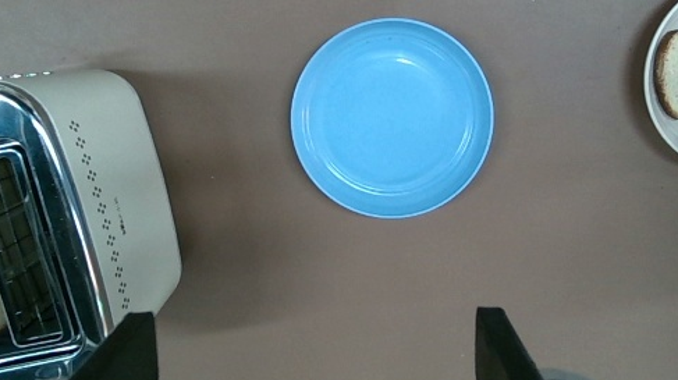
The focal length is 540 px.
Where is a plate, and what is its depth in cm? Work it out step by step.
Position in the image: (391, 107)
Edges: (291, 118), (493, 118)
Apparent span = 493 - 291 = 202 px
Actual span ≈ 20.0 cm
Depth = focal length · actual span / apparent span = 540 · 20.0 / 202 = 53.5 cm
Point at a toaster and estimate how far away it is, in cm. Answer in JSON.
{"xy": [45, 156], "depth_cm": 37.2}
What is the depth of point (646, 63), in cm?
53.4
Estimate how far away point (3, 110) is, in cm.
36.5
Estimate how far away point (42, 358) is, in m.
0.392
